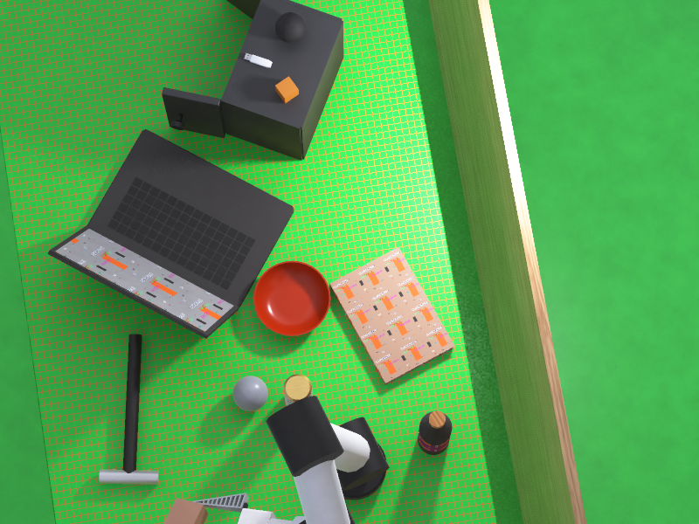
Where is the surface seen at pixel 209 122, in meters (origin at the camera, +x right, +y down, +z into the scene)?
(-0.267, -0.266, 4.947)

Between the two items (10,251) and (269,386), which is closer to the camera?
(269,386)

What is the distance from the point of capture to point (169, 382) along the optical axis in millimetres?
4928

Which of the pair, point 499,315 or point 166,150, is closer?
point 166,150

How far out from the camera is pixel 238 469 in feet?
16.041

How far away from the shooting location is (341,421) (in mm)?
4910

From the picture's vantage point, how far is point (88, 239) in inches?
193.79

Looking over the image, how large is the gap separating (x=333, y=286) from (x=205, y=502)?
584mm

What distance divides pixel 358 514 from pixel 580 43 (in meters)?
1.523

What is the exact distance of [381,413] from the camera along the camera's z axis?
16.120 feet

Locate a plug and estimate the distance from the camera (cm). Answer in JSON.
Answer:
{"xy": [258, 60], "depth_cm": 483.2}

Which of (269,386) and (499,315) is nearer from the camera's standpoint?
(269,386)

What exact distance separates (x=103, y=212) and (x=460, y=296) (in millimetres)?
1089

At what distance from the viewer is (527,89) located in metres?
5.898

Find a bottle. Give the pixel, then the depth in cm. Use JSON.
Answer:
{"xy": [434, 432], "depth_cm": 472.8}

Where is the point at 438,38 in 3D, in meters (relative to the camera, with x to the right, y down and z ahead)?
(0.200, -0.503, 5.847)

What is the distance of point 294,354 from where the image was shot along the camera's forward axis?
494.0 cm

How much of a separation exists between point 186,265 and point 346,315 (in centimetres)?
32.1

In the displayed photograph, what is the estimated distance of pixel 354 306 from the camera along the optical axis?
194.49 inches
